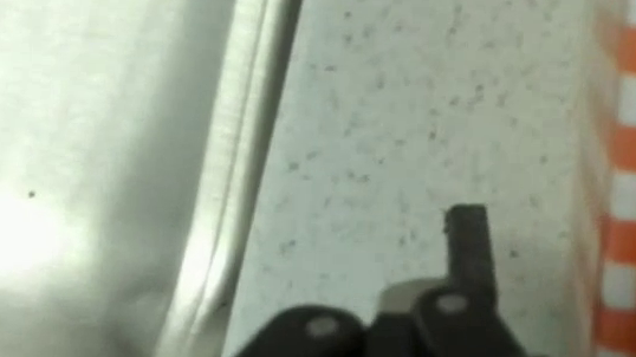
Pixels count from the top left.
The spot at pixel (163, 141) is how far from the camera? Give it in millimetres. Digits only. 344
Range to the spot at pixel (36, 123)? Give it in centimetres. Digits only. 35.4
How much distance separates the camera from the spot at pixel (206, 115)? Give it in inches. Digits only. 13.2
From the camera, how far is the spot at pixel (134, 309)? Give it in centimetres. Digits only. 35.4
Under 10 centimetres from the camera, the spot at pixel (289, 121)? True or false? false
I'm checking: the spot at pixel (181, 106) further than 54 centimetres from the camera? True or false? false
